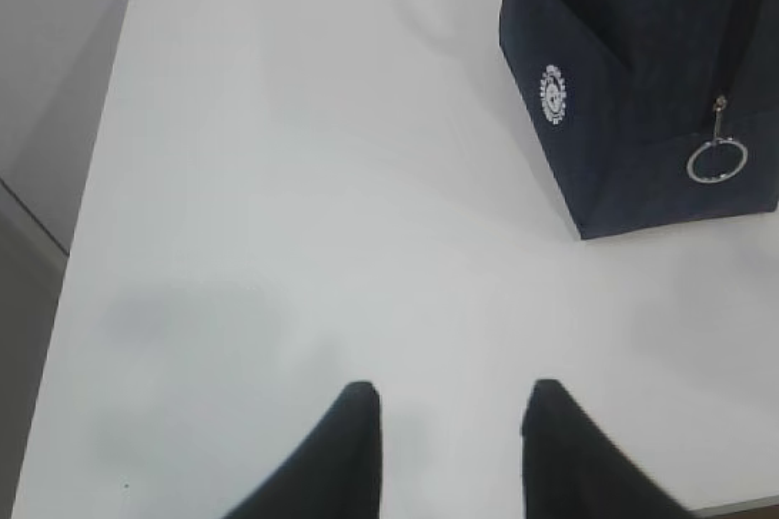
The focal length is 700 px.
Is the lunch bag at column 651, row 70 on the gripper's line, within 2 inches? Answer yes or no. No.
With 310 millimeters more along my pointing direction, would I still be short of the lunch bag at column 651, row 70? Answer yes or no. No.
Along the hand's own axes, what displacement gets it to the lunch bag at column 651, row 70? 3.8 inches right, 1.3 inches up, 9.4 inches forward.
